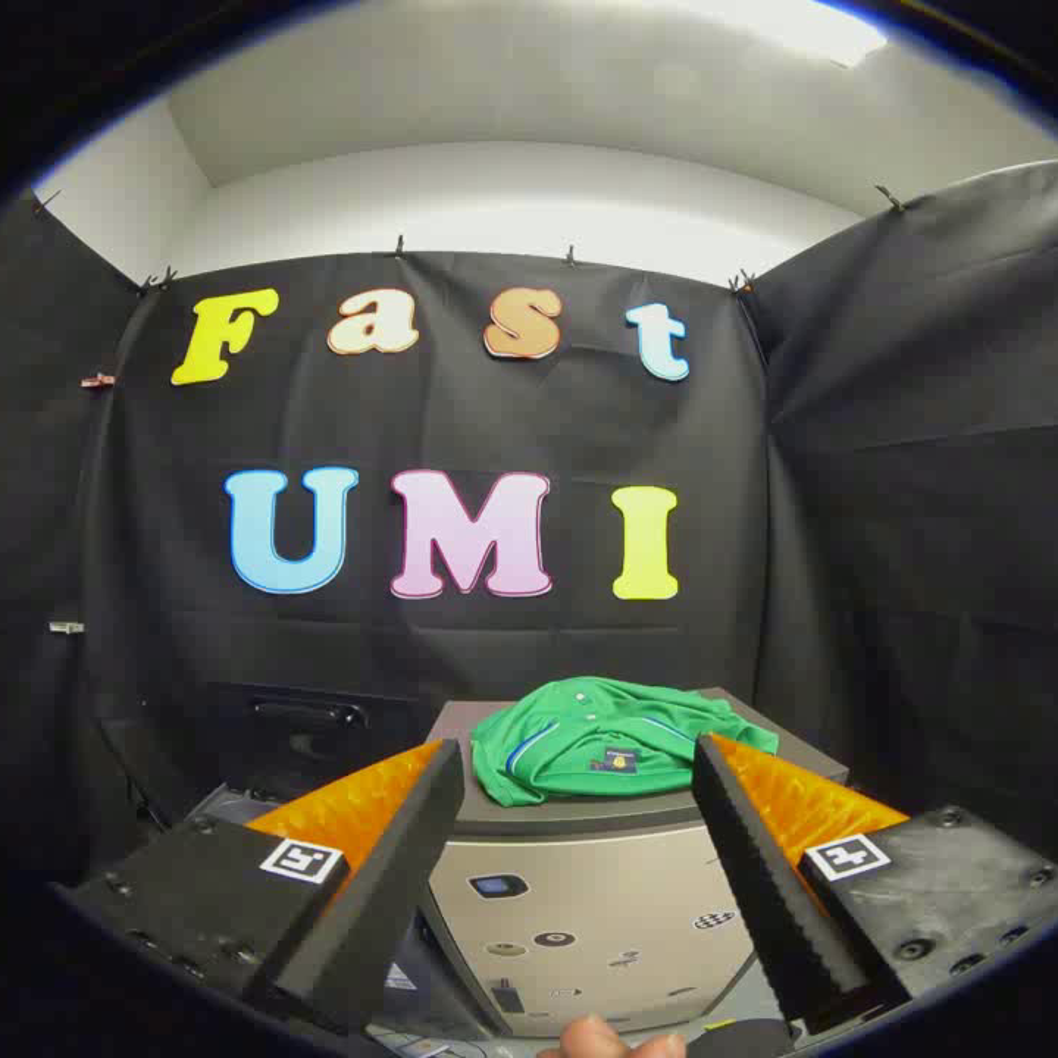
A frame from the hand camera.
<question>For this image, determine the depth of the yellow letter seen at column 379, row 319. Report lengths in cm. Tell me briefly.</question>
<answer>The yellow letter seen at column 379, row 319 sits about 101.0 cm away.</answer>
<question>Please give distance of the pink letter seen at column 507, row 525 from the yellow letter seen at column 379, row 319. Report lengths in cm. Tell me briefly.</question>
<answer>My estimate is 70.0 cm.</answer>
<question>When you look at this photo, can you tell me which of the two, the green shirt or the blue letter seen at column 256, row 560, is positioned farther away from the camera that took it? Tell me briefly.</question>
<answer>That would be the blue letter.</answer>
